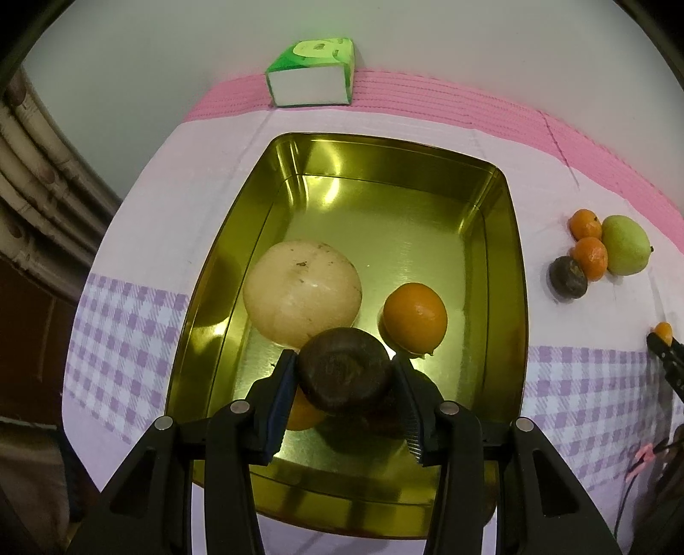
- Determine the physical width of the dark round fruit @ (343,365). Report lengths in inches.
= 1.6
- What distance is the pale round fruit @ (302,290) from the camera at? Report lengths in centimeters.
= 12.3
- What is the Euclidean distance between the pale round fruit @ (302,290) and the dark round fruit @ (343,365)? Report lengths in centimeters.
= 4.0
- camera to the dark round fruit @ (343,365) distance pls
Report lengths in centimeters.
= 10.5
